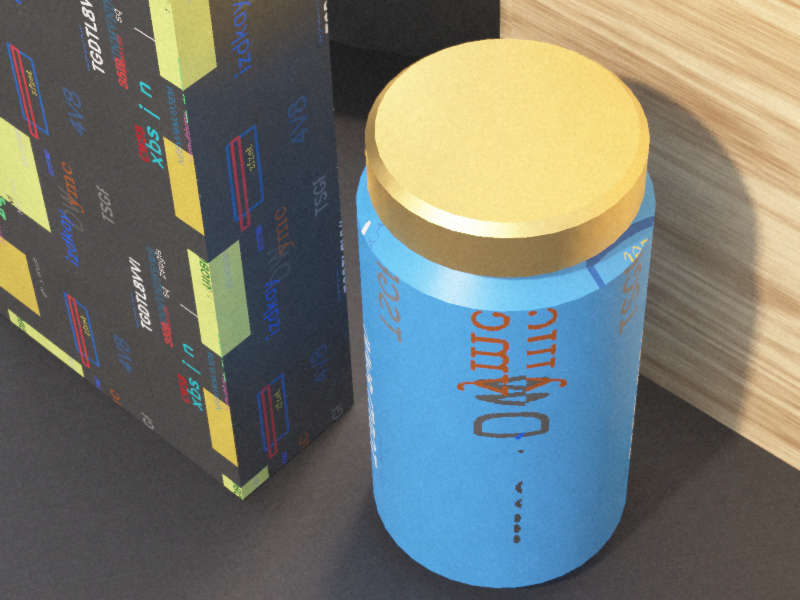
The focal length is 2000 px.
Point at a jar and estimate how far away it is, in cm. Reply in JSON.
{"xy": [503, 306], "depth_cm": 38.2}
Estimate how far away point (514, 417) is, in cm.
40.7
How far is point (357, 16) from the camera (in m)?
0.561
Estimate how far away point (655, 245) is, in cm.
46.6
